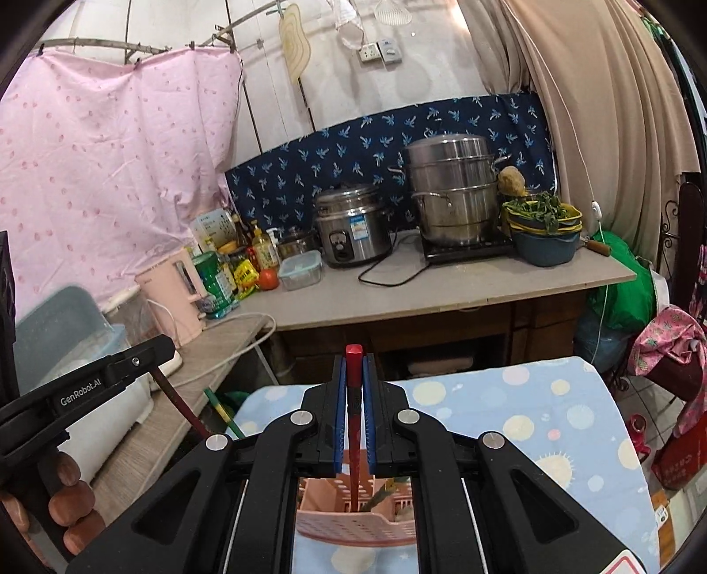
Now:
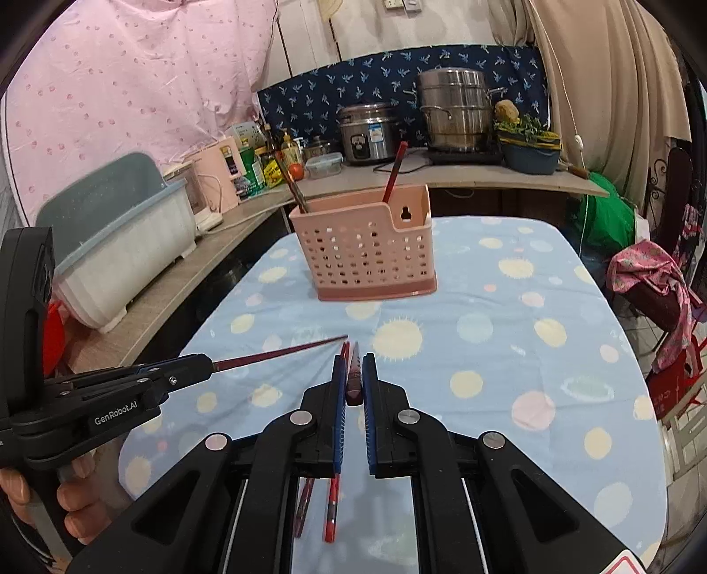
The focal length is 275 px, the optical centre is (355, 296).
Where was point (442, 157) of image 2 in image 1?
[441, 257]
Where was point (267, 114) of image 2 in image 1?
[237, 198]
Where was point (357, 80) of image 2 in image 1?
[334, 155]
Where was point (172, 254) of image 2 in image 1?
[126, 425]
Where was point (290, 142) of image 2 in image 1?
[262, 237]
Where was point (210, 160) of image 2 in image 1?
[162, 281]
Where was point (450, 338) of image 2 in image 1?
out of view
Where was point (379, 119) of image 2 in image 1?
[362, 210]
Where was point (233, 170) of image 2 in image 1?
[192, 290]
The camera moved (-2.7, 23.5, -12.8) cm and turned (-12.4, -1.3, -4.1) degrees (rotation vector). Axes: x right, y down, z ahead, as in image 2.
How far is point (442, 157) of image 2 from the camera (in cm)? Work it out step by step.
Match in image 1: (441, 257)
Lens distortion: too large to triangulate
Depth by eye ≈ 85.6 cm
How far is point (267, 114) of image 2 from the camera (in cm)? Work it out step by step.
Match in image 1: (237, 198)
Lens distortion: too large to triangulate
Depth by eye ≈ 119.1 cm
